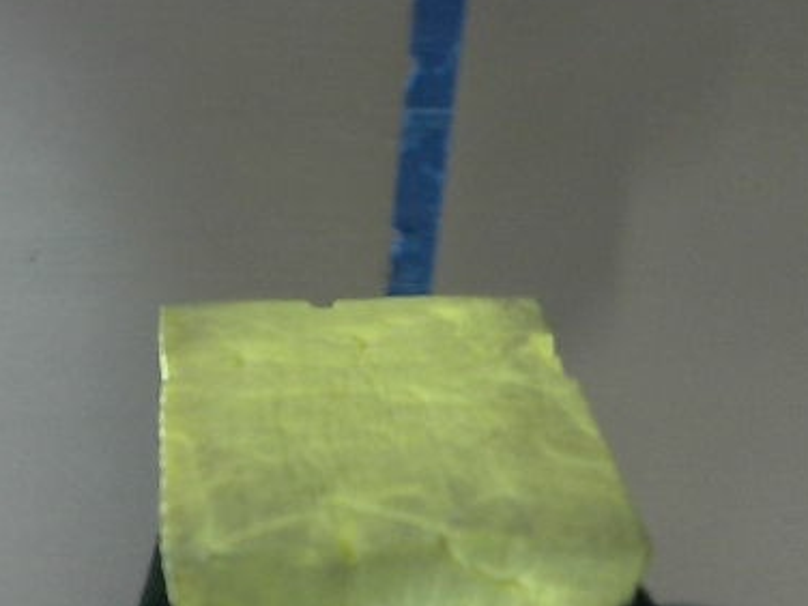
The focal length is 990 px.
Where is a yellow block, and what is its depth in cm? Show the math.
Location: (400, 529)
Opposite edges: (162, 503), (628, 503)
Span in pixels = 628 - 162 = 466 px
Real span ≈ 5.6 cm
Depth = focal length · real span / span in pixels = 990 · 5.6 / 466 = 11.9 cm
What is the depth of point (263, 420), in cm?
13.3
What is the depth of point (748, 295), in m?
0.217
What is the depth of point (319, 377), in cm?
14.3
